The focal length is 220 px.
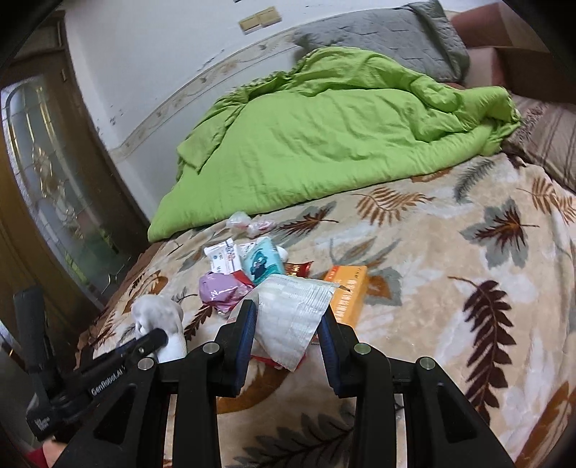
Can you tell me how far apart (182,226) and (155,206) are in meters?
0.693

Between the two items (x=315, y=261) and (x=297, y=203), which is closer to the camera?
(x=315, y=261)

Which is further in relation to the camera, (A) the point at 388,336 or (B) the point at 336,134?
(B) the point at 336,134

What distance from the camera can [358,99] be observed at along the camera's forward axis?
1.657 feet

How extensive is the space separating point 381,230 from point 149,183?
1247mm

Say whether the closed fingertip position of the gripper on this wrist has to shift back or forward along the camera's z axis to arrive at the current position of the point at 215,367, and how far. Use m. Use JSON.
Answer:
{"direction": "back", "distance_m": 0.056}

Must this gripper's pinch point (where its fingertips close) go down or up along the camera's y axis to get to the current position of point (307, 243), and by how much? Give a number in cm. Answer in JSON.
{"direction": "up", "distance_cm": 4.6}

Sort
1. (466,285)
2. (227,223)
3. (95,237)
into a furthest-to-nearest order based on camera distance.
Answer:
(95,237), (227,223), (466,285)

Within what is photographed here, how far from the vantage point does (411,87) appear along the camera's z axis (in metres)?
0.435

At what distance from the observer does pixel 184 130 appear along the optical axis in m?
0.879

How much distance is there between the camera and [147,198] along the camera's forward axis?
111.0 centimetres

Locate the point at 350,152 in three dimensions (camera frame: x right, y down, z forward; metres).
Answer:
(0.164, -0.241, 0.497)

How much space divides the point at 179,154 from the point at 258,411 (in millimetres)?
835

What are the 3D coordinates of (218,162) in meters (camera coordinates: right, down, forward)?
(-0.198, -0.260, 0.608)

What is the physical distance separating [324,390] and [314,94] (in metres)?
0.779

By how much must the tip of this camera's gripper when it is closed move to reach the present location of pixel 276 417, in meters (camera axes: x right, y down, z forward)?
(-0.008, 0.117, 0.031)

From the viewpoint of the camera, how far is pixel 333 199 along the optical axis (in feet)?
1.561

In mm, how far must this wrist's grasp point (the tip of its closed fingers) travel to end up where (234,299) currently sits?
154

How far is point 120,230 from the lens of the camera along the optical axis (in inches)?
37.29

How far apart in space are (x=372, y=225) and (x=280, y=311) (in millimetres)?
286

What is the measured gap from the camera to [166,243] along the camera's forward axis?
0.698m

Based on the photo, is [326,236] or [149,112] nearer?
[326,236]

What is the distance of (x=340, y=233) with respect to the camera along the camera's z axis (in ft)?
1.177

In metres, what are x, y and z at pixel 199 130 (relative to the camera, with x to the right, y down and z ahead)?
(-0.302, -0.425, 0.671)

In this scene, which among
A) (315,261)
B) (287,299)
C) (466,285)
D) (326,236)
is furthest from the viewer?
(326,236)

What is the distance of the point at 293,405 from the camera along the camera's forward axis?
16.5cm

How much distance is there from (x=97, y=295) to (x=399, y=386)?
116.1 cm
